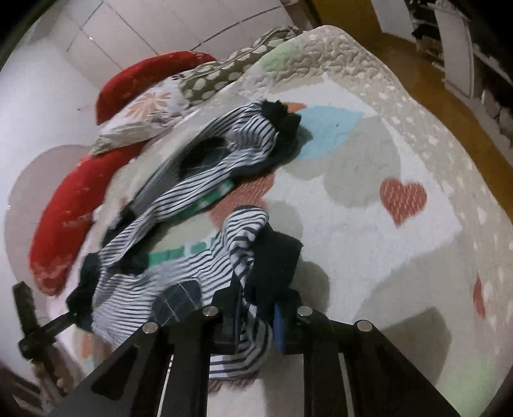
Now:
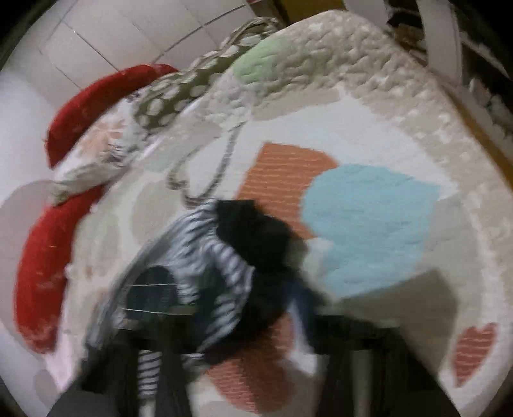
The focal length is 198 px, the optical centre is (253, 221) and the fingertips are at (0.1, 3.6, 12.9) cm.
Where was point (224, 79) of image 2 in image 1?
[253, 68]
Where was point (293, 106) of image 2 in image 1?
[295, 85]
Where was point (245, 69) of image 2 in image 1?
[267, 62]
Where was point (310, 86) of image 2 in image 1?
[307, 74]
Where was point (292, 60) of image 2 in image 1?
[297, 58]
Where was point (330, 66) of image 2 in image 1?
[319, 62]
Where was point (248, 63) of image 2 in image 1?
[269, 58]
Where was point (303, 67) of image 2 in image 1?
[303, 62]
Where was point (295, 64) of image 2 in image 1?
[298, 61]
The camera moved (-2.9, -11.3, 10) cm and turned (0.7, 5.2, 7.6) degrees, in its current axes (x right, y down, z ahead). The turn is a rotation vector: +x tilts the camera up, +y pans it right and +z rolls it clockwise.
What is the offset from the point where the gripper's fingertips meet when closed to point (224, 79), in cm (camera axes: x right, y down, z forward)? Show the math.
Same point in image 1: (253, 68)
Lens distortion: too large to triangulate
Depth ~ 22.9 cm
Right of the camera ~ -4.1 cm
Down from the camera ~ -20.4 cm
From the fingertips = (right, down, depth) - fingertips = (-4.1, -20.4, 22.9) - (0.1, 3.6, 12.9) = (-4.2, -24.0, 10.0) cm
Would closing now pinch that exact spot? no
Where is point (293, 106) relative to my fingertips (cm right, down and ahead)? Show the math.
Same point in image 1: (295, 85)
Lens distortion: large, but it mostly cancels out here
Without the rotation = (295, 85) rotated by (-0.7, -5.2, -7.6) degrees = (259, 87)
Disparity in x = 259 - 293 = -34 px
Pixels from centre = 259 - 253 = 6 px
Depth = (focal length * move right - pixels from centre * move ahead) / disparity = (198 * (-2.9) - 6 * 10) / (-34) = (-574.2 - 60) / (-34) = -634.2 / (-34) = 18.7 cm
Right of the camera ~ 4.4 cm
Down from the camera ~ -12.6 cm
From the fingertips = (right, down, depth) - fingertips = (4.4, -12.6, 18.7) - (0.1, 3.6, 12.9) = (4.3, -16.2, 5.8) cm
Would closing now pinch that exact spot? no
